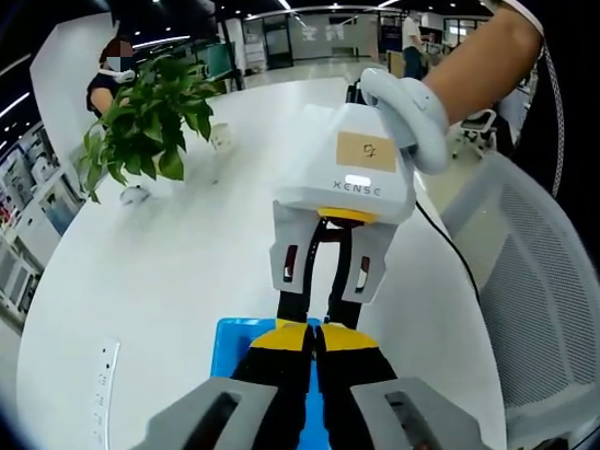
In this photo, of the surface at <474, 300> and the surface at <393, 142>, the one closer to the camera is the surface at <393, 142>.
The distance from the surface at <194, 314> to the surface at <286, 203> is 11.5 inches.
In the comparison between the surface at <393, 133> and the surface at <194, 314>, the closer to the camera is the surface at <393, 133>.
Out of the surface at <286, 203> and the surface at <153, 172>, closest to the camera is the surface at <286, 203>.
